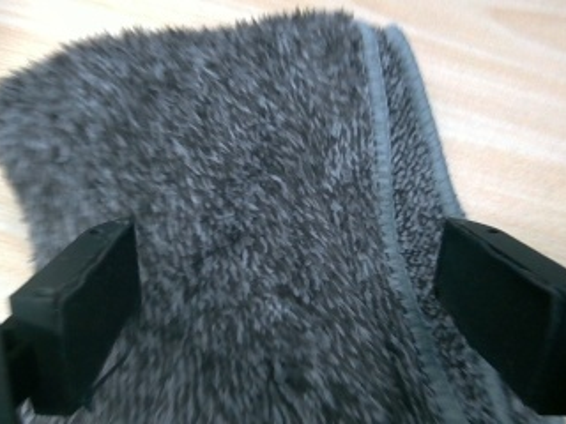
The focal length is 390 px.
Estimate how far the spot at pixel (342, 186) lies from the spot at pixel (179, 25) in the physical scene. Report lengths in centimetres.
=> roughly 11cm
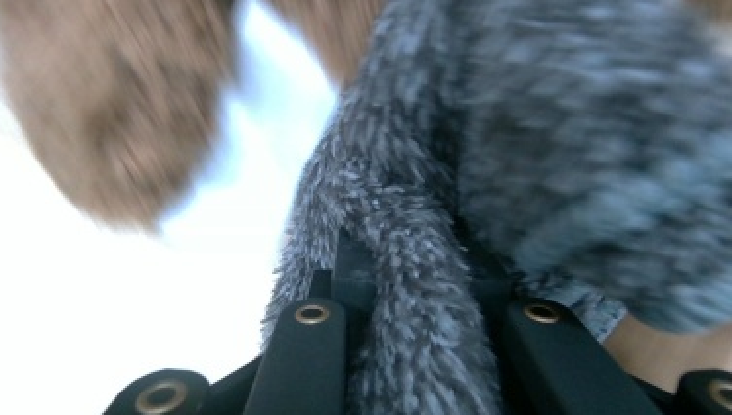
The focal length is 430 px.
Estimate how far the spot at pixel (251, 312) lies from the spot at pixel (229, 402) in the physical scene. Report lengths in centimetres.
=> roughly 7cm
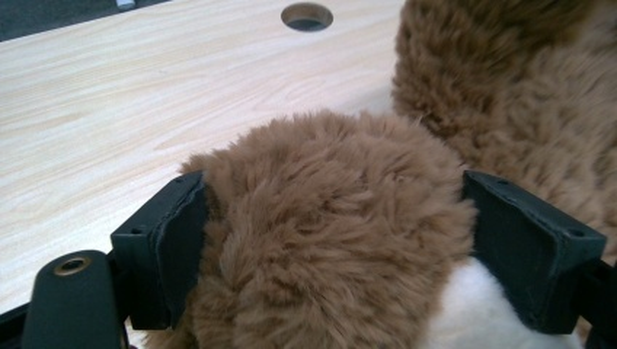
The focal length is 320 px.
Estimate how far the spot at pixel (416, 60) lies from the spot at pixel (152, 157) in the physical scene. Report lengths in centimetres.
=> roughly 17cm
